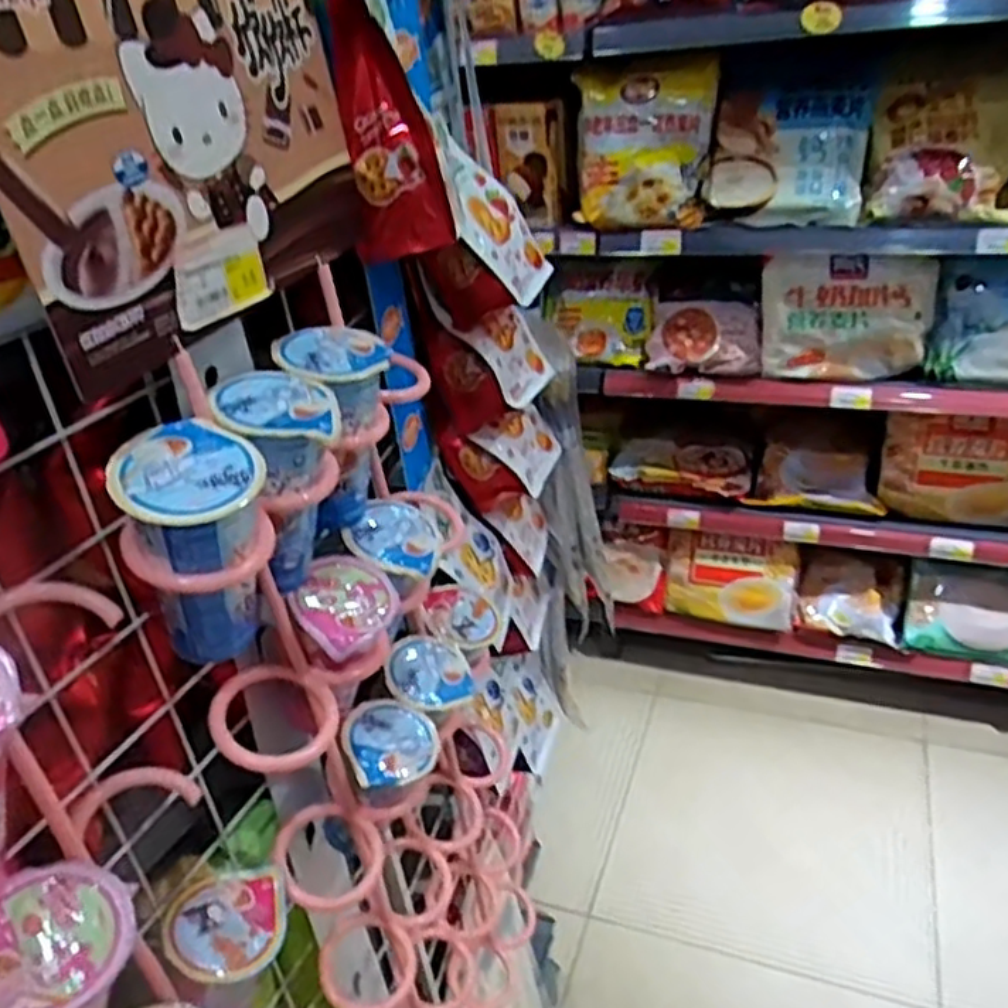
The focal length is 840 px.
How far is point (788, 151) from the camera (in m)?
1.486
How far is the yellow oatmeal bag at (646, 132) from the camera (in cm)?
158.2
